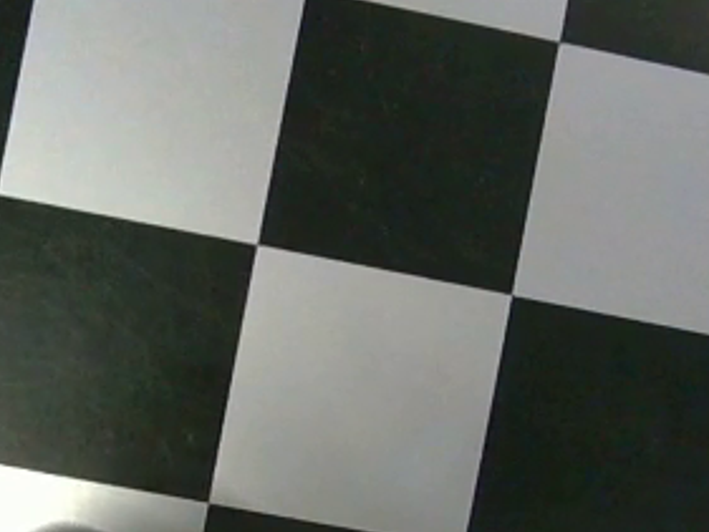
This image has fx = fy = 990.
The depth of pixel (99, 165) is 11.9 cm.
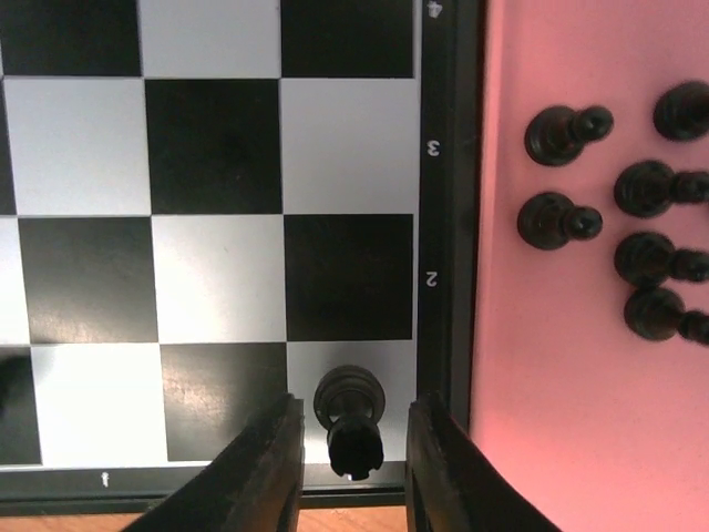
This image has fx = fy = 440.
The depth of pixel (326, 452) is 11.3 cm.
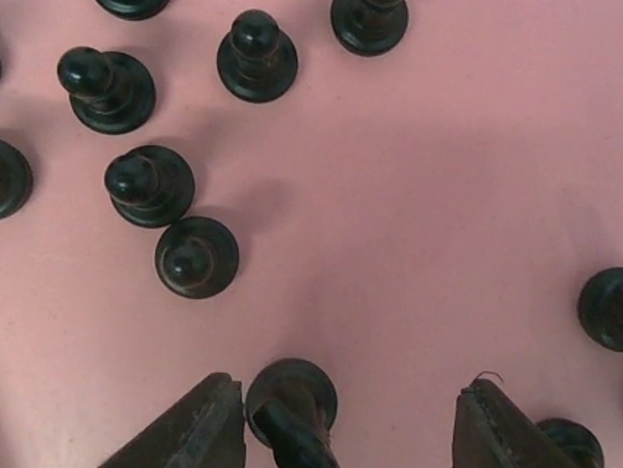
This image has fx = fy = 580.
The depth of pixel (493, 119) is 11.8 cm.
